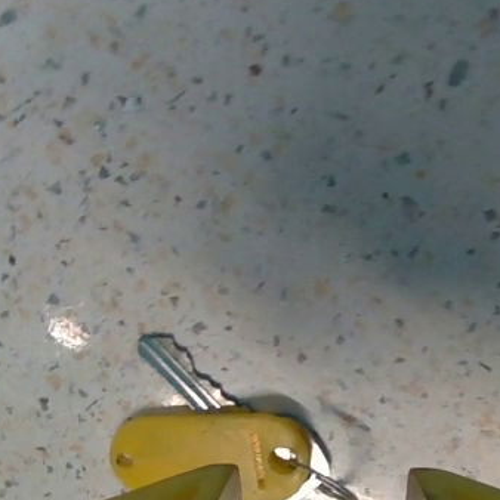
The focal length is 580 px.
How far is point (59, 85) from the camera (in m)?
0.123
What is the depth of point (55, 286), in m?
0.133
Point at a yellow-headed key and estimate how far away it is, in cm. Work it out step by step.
Position in the image: (159, 446)
Opposite edges: (112, 440), (306, 462)
Size in pixels = √((306 − 112)² + (462 − 440)²) = 195 px
Actual size ≈ 4.7 cm
Depth = focal length × actual size ÷ size in pixels = 580 × 4.7 ÷ 195 = 14.0 cm
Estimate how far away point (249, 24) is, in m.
0.118
